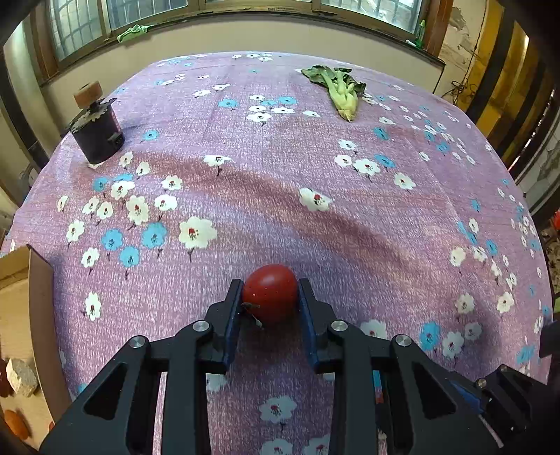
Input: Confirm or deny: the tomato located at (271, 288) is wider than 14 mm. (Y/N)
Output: Y
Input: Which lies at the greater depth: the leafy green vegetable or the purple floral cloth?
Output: I think the leafy green vegetable.
